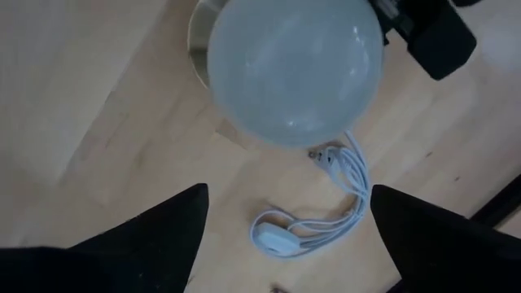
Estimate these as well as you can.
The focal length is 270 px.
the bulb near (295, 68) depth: 0.093 metres
